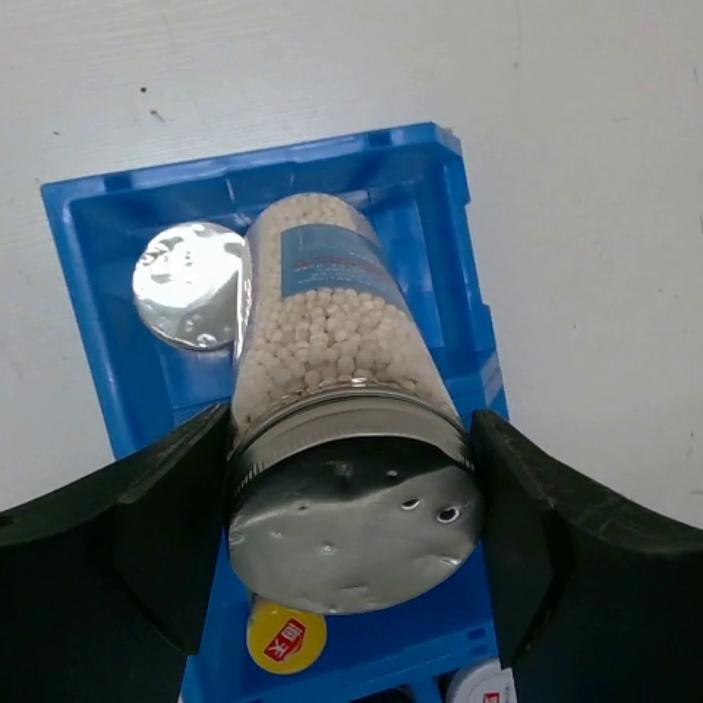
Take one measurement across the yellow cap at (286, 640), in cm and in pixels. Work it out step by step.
Actual size ≈ 3.2 cm
Edges: (247, 630), (321, 650)
Size in pixels = √((321 − 247)² + (650 − 630)²) = 77 px
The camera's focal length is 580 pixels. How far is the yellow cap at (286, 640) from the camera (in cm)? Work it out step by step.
Distance from the camera = focal length × actual size ÷ size in pixels = 580 × 3.2 ÷ 77 = 24.1 cm
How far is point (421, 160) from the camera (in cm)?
35.5
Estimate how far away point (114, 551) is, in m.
0.08
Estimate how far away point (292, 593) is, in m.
0.13
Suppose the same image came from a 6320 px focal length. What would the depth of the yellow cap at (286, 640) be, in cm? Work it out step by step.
Distance from the camera = focal length × actual size ÷ size in pixels = 6320 × 3.2 ÷ 77 = 262.6 cm
